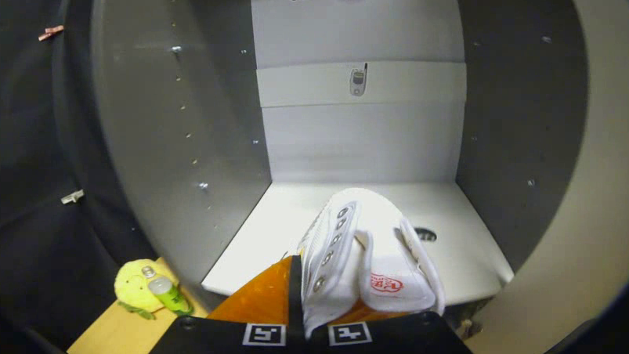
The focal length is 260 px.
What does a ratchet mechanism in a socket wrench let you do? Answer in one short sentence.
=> It lets you keep turning a fastener in one direction without removing and repositioning the wrench.
Depth of the small green bottle near <168, 294> minus depth of point <153, 32> (m)?
=> approx. 0.244 meters
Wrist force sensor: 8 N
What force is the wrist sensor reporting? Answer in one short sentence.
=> The wrist sensor reports a force of 8 N.
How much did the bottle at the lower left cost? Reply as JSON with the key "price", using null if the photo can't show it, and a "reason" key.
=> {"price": null, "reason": "can't tell from the photo"}
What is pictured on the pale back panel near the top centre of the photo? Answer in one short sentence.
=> It is a picture of an old-style mobile phone with an antenna.
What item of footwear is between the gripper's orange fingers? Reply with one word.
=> Shoe
Guess how far the spot near <138, 285> is from the lens. Report lengths in m.
=> approx. 0.408 meters
Tell me if the spot near <176, 114> is beyond 0.16 meters from the camera.
=> yes
Give me the range from the camera to point <195, 69>. Report lengths in m.
=> approx. 0.221 meters
